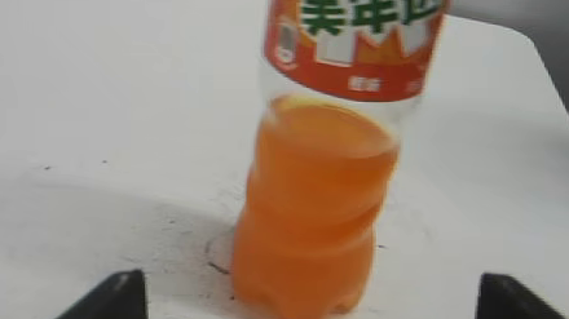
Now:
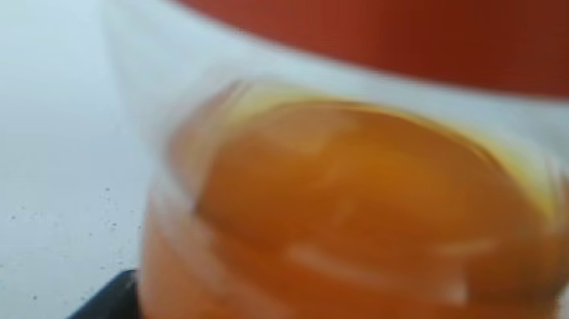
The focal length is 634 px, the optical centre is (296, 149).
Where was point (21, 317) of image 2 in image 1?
[179, 188]
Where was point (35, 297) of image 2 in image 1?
[185, 182]
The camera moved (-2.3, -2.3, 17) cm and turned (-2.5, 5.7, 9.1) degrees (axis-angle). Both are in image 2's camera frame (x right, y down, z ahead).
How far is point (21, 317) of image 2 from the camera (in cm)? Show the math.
Match in image 1: (179, 188)
Lens distortion: small
With the camera's turn undone = (179, 188) rotated by (2.5, -5.7, -9.1) degrees = (119, 184)
Parallax in y = 184 - 317 = -133 px
Pixels from centre = 184 - 149 = 35 px
Depth = (focal length · move down - pixels from centre · move ahead) / parallax = (634 · (-2.3) - 35 · 17) / (-133) = (-1458.2 - 595) / (-133) = -2053.2 / (-133) = 15.4 cm
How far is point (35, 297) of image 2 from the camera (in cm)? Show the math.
Match in image 1: (185, 182)
Lens distortion: small
With the camera's turn undone = (185, 182) rotated by (2.5, -5.7, -9.1) degrees = (124, 177)
Parallax in y = 177 - 297 = -120 px
Pixels from centre = 177 - 149 = 28 px
Depth = (focal length · move down - pixels from centre · move ahead) / parallax = (634 · (-2.3) - 28 · 17) / (-120) = (-1458.2 - 476) / (-120) = -1934.2 / (-120) = 16.1 cm
